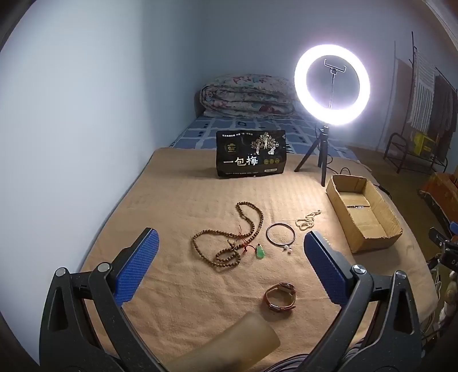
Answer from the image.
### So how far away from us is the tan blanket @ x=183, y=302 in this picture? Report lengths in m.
About 0.260 m

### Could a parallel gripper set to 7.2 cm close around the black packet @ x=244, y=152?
No

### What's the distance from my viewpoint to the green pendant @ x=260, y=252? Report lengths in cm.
About 35.5 cm

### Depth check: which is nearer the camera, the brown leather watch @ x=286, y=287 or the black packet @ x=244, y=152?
The brown leather watch

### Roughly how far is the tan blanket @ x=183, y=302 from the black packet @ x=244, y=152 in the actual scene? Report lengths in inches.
About 17.9 in

